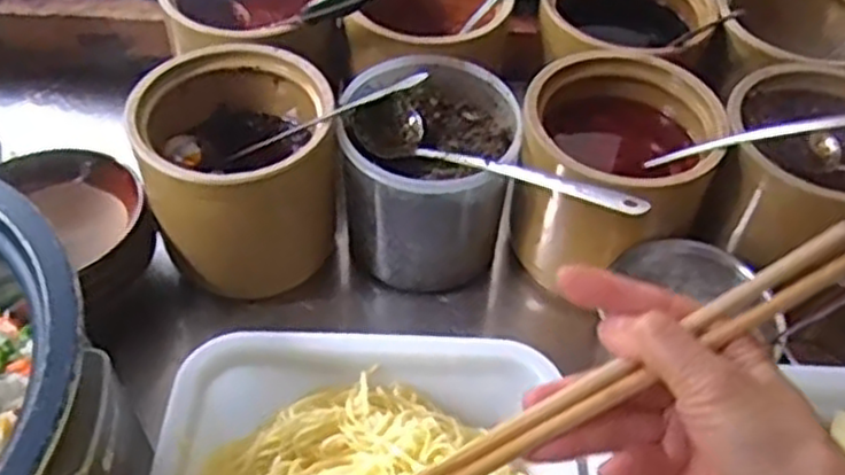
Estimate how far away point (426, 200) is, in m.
0.66
